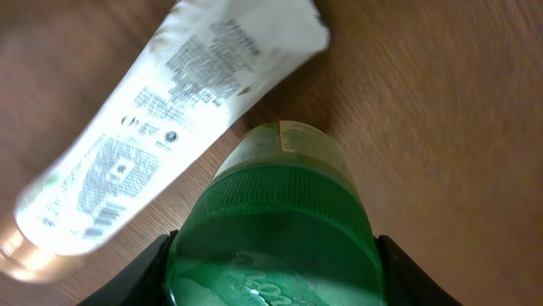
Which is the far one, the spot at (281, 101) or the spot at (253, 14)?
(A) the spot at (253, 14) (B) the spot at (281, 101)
(B)
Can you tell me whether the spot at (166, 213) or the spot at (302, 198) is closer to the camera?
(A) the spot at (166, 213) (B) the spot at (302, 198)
(B)
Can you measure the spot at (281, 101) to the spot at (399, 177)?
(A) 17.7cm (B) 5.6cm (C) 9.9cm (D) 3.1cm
(C)
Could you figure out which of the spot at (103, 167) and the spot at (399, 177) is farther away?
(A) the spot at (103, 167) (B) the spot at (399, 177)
(B)
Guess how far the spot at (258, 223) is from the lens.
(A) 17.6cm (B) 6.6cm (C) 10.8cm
(B)
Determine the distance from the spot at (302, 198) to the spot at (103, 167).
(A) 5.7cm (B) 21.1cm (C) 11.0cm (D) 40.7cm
(C)
